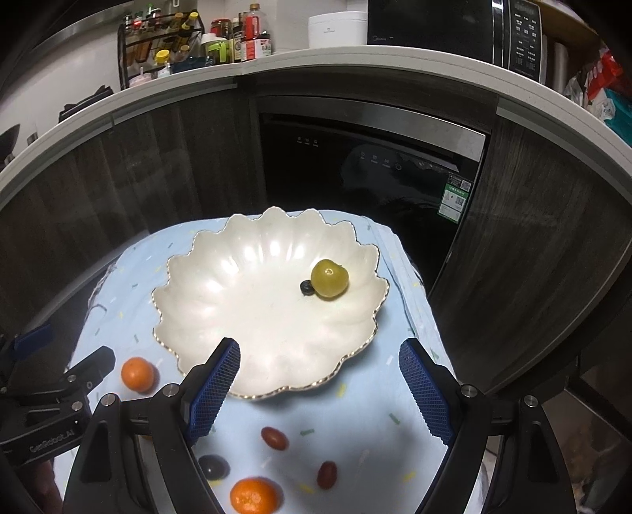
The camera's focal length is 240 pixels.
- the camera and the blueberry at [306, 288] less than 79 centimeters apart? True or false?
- True
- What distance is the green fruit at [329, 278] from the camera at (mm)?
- 297 millimeters
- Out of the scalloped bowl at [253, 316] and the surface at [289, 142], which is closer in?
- The scalloped bowl at [253, 316]
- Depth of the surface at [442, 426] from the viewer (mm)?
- 64 millimeters
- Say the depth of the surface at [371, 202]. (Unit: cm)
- 50.9 centimeters
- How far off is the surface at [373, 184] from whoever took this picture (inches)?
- 18.7 inches
